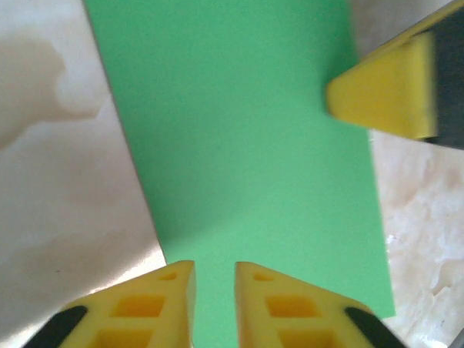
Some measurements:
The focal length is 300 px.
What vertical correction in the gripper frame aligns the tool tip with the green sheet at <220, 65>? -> Up by 0.056 metres.
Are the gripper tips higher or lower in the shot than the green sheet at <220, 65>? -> Lower.
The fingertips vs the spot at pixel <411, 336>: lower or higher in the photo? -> Higher.
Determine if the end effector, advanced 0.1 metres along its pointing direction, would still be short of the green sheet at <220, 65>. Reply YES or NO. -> NO.
